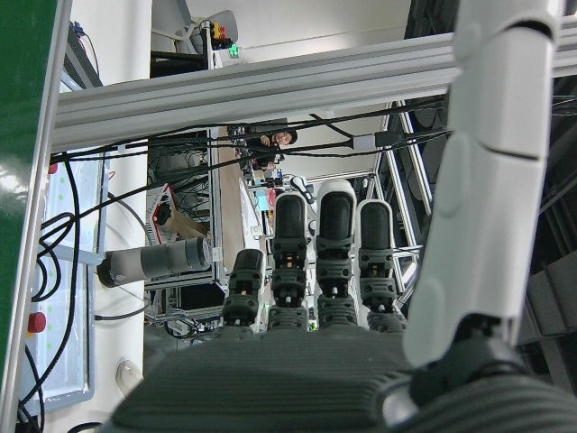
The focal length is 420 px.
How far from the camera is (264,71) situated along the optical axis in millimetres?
457

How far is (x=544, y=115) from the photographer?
3.10 inches

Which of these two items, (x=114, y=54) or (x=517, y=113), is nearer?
(x=517, y=113)

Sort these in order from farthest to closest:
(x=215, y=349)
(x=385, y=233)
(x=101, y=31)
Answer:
(x=101, y=31) → (x=385, y=233) → (x=215, y=349)

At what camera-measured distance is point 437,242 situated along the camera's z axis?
85mm

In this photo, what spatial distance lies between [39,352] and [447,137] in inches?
27.66

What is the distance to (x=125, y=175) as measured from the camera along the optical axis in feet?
3.492

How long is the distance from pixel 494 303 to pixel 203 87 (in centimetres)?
43.3

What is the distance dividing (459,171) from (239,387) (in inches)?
2.44

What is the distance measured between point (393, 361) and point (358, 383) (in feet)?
0.046

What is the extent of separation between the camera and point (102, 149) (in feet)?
1.545

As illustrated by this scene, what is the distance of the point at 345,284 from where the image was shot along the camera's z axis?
19.7 cm

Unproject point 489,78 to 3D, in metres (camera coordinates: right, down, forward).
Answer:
(0.039, -0.028, 0.081)

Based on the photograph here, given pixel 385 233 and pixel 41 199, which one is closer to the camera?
pixel 385 233

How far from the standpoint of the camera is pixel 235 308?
20.7 centimetres

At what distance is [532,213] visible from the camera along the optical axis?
7.8cm

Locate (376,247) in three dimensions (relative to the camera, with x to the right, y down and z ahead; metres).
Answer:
(0.045, 0.015, 0.219)

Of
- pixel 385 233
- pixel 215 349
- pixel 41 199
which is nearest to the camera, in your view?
pixel 215 349

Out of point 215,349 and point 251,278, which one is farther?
point 251,278

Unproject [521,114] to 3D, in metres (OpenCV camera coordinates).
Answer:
(0.044, -0.020, 0.078)

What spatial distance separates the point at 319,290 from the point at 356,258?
26mm

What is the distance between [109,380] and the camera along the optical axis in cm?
86.0

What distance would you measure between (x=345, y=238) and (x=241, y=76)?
314mm
